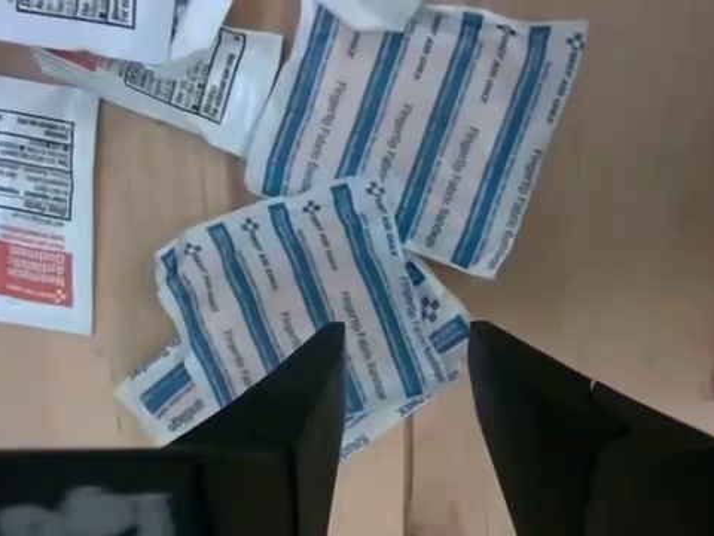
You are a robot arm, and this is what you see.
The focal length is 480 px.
Input: How far back from the lens is the red-print packet near (30,210)? Reply in plain English.
Output: Estimated at 12.1cm.
Input: Is it more than 22cm from the camera to the spot at (269,124)?
Output: No
Input: does the blue-striped packet near (317,300) exceed 5cm in distance from the camera
Output: Yes
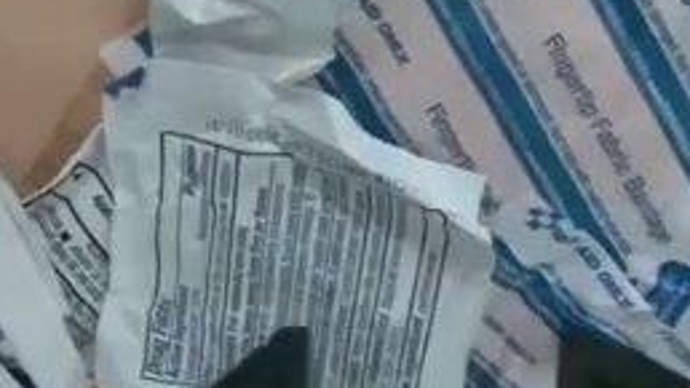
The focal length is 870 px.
Input: How far back from the lens is the spot at (153,293)? Reply in plain English.
Output: Estimated at 11.1cm.
Input: Is it more than 14cm from the camera to the spot at (656,367)?
Output: No
Input: does the spot at (512,228) exceed 6.6cm in distance from the camera
Output: Yes
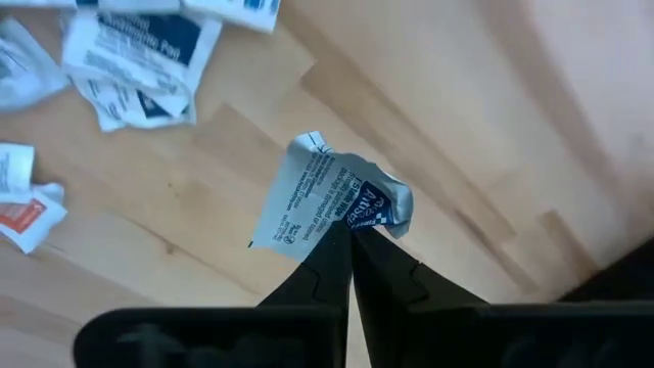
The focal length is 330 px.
Input: How far back from the lens is the crumpled white-and-blue packet near (332,194)? Reply in plain English.
Output: Estimated at 11.6cm.
Input: Is it more than 30cm from the camera to the spot at (589,175)?
Output: No
Input: does the spot at (521,92) exceed 10cm in distance from the camera
Output: Yes
